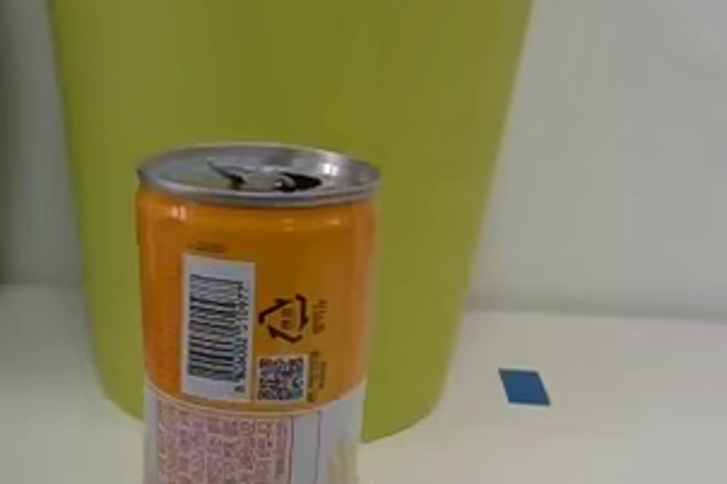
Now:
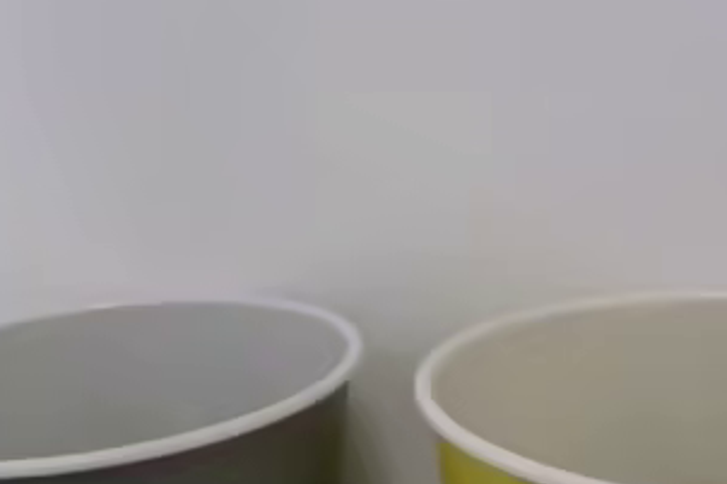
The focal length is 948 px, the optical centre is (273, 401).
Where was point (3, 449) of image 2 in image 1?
out of view
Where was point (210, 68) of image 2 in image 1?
out of view
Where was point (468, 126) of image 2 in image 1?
out of view
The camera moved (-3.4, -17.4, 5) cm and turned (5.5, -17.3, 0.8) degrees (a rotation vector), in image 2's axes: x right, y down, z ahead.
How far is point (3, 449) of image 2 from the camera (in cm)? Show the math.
Same point in image 1: out of view, so can't triangulate
Depth ~ 43.0 cm
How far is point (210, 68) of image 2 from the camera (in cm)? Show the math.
Same point in image 1: out of view, so can't triangulate
Depth ~ 40.1 cm
